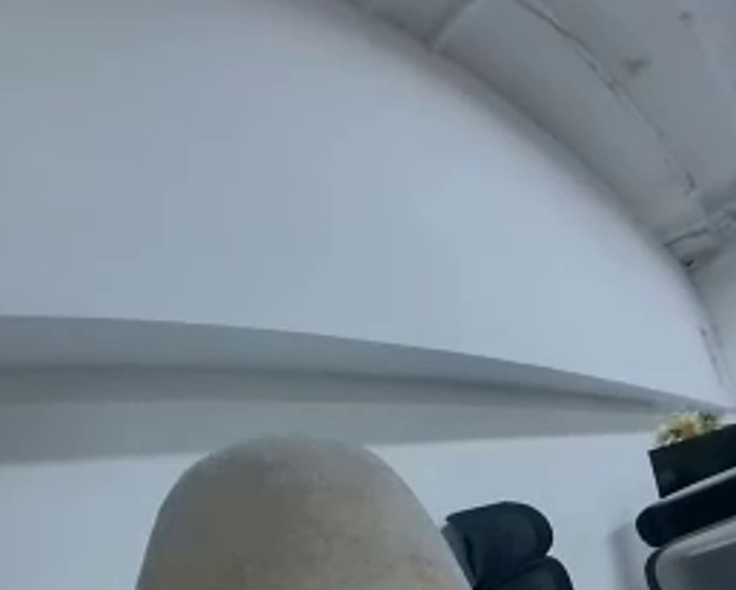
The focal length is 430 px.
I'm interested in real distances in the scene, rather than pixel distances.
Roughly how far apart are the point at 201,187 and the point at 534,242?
3.993ft

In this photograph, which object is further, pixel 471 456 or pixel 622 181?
pixel 622 181

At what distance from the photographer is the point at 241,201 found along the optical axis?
2.642 ft

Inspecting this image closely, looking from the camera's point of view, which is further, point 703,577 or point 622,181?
point 622,181

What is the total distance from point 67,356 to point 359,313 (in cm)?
49.2

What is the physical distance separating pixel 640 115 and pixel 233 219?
2884 mm

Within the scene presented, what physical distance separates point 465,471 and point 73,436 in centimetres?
85.4

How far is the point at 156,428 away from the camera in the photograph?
618 millimetres

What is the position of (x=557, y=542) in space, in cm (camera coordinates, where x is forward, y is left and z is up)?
(106.4, -57.4, -67.3)

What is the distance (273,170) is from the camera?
921mm

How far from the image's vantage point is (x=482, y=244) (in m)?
1.310

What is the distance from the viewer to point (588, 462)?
1.398 m

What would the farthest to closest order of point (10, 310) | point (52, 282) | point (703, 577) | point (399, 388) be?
point (399, 388), point (52, 282), point (10, 310), point (703, 577)

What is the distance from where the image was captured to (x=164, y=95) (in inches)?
34.55

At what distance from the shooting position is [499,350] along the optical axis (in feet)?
3.443

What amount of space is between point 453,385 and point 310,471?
107.7 cm

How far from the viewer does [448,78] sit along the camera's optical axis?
2.157 metres

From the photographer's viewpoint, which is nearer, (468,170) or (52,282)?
(52,282)

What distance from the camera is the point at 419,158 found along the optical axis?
138.9 cm

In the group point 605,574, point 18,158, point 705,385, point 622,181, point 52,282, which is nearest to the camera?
point 52,282

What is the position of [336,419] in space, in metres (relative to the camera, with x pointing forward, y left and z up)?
(0.840, 0.062, -0.245)

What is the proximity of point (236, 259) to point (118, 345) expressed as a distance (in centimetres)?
24.7

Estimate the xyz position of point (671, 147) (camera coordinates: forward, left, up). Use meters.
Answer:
(2.923, -2.105, 1.174)
